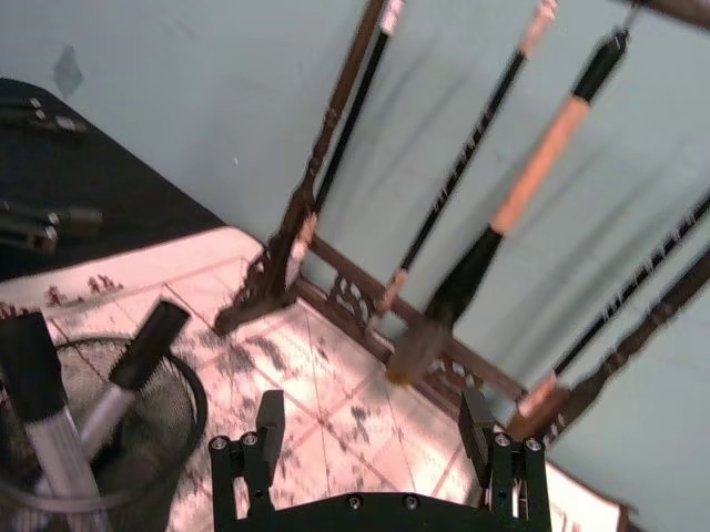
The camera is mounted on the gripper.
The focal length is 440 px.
- Can you see the holder? True or false?
- true
- How far away from the viewer does the spot at column 239, row 95 sit? A rough figure will do. Don't use digits.
- fifty centimetres
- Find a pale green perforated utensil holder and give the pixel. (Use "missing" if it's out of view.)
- missing
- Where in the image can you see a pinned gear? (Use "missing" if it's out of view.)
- missing
